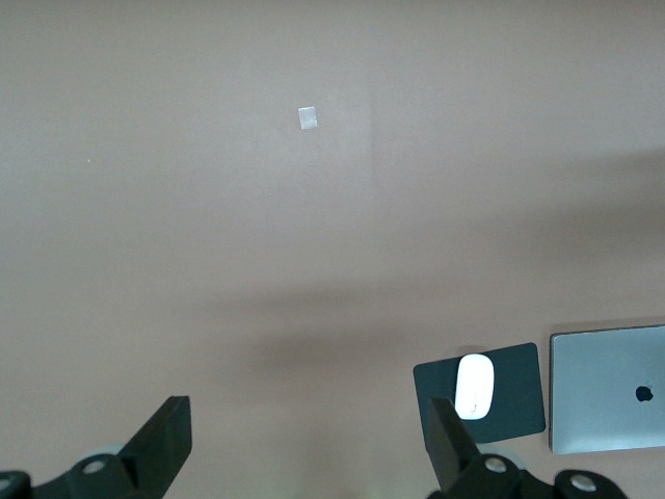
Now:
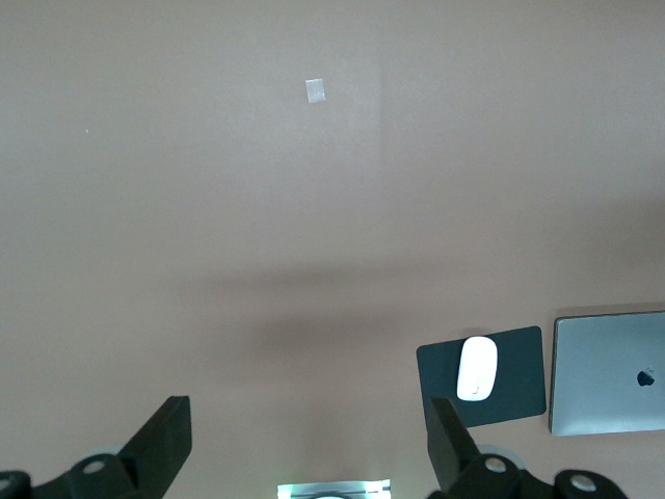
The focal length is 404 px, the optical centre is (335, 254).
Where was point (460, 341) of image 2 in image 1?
[457, 359]
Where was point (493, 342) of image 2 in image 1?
[489, 359]
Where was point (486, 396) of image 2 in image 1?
[484, 414]
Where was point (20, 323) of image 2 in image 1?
[21, 349]
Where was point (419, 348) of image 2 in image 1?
[415, 367]
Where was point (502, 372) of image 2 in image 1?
[499, 390]
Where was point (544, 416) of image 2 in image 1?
[544, 434]
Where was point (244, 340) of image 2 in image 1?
[242, 362]
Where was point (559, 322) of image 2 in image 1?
[554, 339]
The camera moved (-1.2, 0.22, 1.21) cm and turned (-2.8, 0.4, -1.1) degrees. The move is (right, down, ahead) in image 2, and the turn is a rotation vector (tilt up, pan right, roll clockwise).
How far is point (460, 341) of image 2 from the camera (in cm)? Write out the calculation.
Match in image 1: (457, 359)
Lens distortion: small
Corrected for the turn = (457, 359) rotated by (2.8, -0.4, 1.1) degrees = (451, 340)
Disparity in x = 451 - 460 = -9 px, too small to triangulate
Depth by eye ~ 64.7 cm
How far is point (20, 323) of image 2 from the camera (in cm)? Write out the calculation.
Match in image 1: (21, 349)
Lens distortion: small
Corrected for the turn = (21, 349) rotated by (2.8, -0.4, 1.1) degrees = (18, 323)
Disparity in x = 18 - 20 = -2 px, too small to triangulate
Depth by eye ~ 62.0 cm
